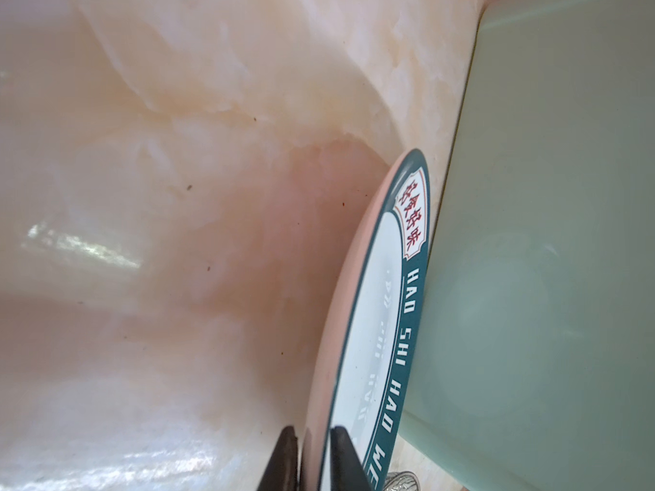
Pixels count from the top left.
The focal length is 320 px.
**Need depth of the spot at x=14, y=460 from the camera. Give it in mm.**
82

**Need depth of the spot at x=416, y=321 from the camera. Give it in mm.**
224

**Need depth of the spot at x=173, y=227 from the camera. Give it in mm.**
104

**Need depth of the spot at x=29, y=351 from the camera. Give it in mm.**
81

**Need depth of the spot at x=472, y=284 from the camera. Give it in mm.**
220

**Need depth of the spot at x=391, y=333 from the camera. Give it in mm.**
181

